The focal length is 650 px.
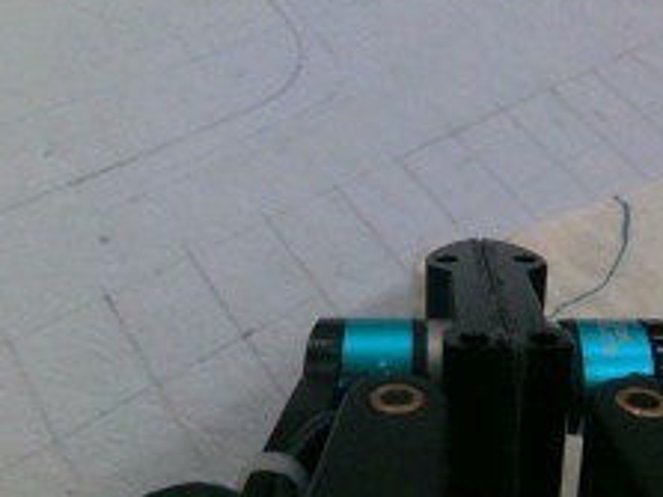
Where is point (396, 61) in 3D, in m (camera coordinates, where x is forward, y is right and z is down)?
(0.195, 0.020, -0.056)

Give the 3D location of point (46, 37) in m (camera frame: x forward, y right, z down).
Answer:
(0.189, -0.077, -0.058)

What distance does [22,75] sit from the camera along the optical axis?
0.590 ft

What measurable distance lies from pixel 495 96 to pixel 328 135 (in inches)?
2.11

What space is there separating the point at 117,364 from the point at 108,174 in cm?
5.1

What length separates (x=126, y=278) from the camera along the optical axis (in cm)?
14.7

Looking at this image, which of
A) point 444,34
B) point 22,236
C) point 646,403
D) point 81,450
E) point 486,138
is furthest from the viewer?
point 444,34

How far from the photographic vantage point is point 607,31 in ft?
0.701

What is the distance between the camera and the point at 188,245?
15.2cm

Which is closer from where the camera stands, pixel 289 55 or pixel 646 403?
pixel 646 403

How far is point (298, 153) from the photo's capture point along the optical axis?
17.1 centimetres

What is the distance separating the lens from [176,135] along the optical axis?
0.563 ft

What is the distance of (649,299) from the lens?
144mm

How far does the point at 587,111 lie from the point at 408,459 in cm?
15.9

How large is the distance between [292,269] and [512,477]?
82 millimetres

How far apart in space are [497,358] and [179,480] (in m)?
0.071

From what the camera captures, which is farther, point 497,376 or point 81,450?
point 81,450

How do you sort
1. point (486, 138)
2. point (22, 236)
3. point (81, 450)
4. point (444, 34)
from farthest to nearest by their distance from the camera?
point (444, 34), point (486, 138), point (22, 236), point (81, 450)

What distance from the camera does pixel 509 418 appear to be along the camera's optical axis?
0.260 feet

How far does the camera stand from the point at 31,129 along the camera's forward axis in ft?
0.556

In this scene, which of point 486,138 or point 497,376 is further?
point 486,138

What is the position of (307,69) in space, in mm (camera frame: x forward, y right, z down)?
(190, -6, -51)

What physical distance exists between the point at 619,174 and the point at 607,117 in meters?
0.023
